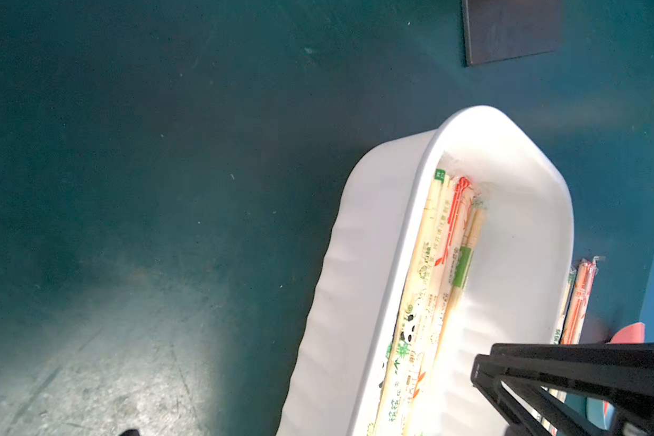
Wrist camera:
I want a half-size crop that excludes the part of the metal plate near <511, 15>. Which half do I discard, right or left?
right

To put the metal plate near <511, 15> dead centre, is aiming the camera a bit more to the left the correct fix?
no

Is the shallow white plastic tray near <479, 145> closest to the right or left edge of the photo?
right

